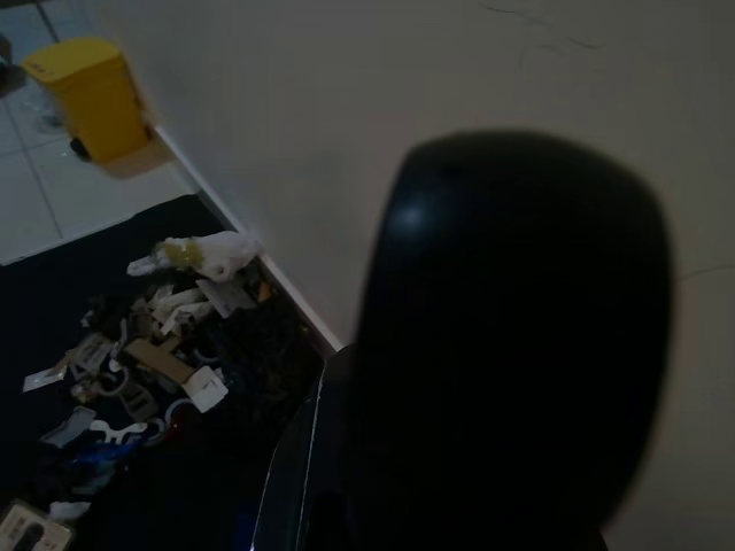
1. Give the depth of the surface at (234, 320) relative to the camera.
89.3 centimeters
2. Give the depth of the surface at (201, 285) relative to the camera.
92.7 centimeters
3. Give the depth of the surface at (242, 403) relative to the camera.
82.4 centimeters
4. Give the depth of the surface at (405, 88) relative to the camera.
38.4 centimeters
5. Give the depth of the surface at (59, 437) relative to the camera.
81.9 centimeters
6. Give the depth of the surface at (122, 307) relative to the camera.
97.1 centimeters
